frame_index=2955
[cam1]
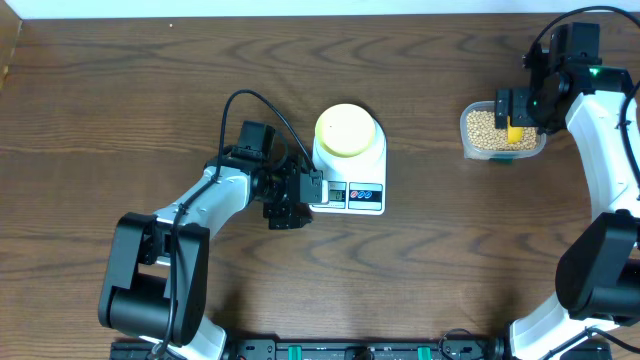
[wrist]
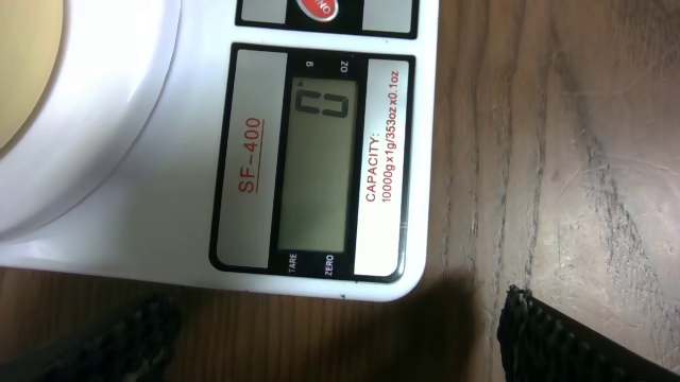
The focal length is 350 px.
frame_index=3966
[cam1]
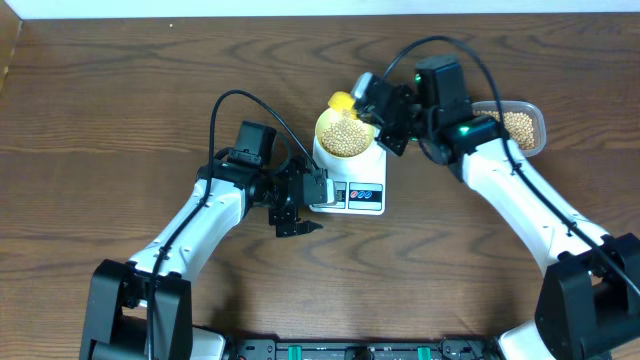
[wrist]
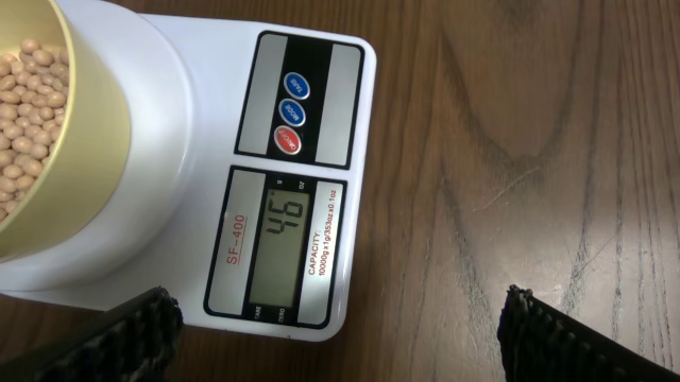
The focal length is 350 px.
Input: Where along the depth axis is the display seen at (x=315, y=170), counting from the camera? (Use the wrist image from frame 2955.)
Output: 10.2 centimeters
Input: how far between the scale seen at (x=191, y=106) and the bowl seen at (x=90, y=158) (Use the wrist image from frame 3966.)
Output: 5.4 centimeters
